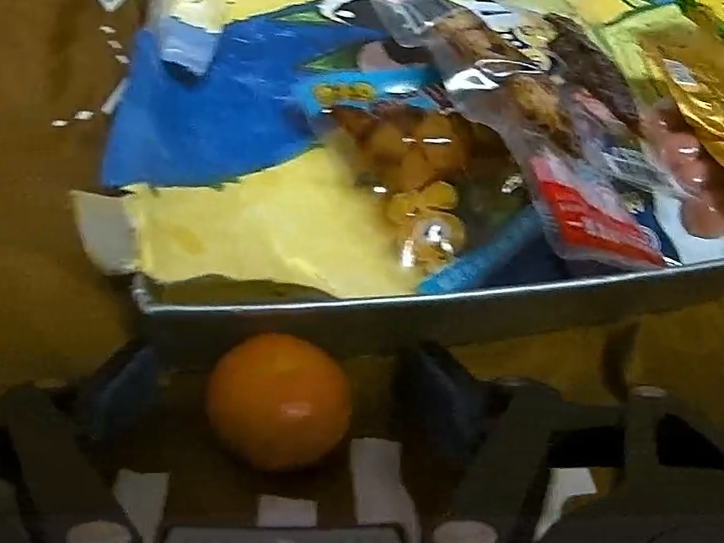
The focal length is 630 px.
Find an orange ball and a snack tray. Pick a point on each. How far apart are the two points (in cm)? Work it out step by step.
Orange ball: at (279, 400), depth: about 12.6 cm
Snack tray: at (185, 332), depth: about 13.7 cm
Offset in the image plane: about 2.4 cm
Depth offset = 13.7 - 12.6 = 1.1 cm
Total distance = sqrt(offset in the image plane^2 + depth offset^2) = sqrt(2.4^2 + 1.1^2) = 2.6 cm
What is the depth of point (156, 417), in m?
0.134
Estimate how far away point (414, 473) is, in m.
0.132
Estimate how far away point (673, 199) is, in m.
0.198
